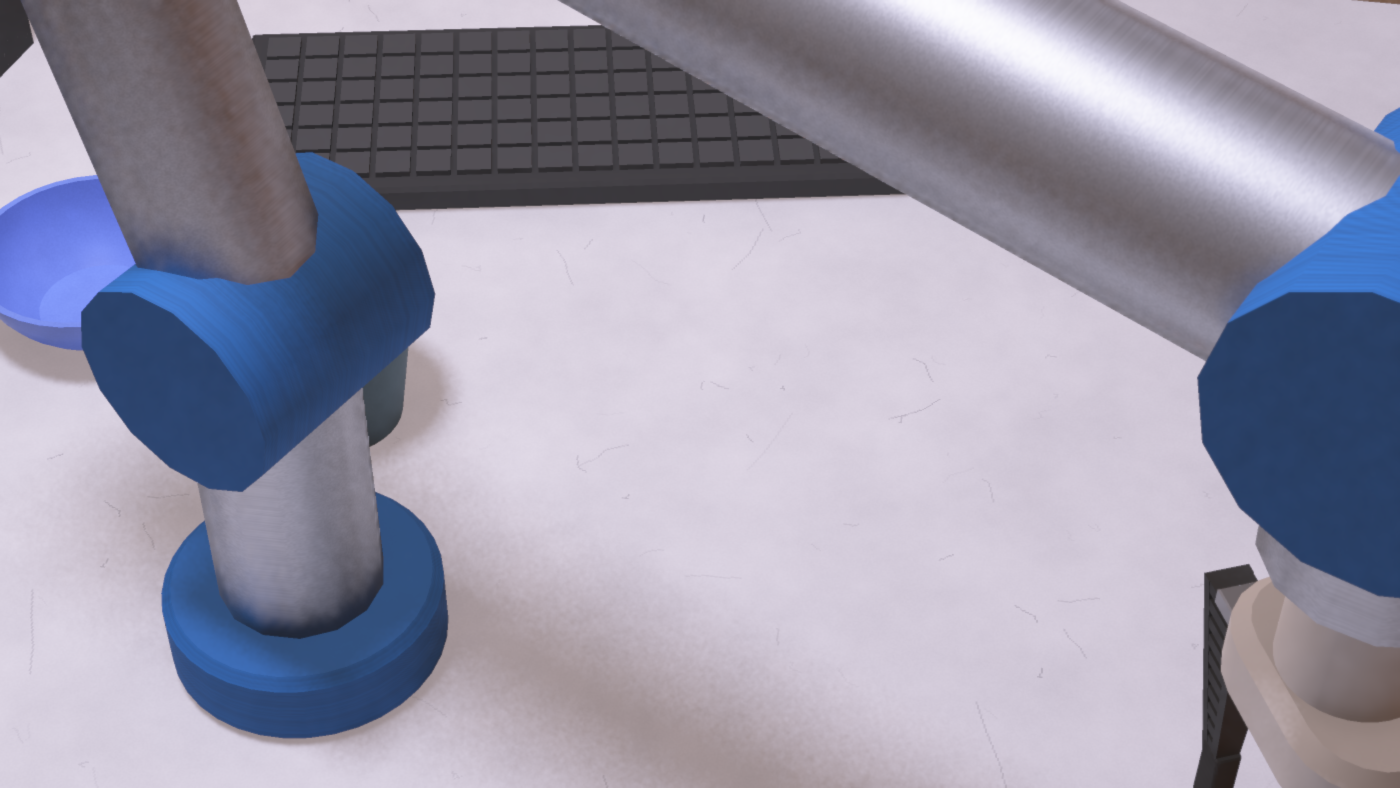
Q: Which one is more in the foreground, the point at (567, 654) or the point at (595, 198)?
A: the point at (567, 654)
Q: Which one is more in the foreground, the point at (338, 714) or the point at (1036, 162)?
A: the point at (1036, 162)
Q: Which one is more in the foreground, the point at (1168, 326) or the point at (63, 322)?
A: the point at (1168, 326)
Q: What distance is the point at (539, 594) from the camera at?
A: 36.4 inches
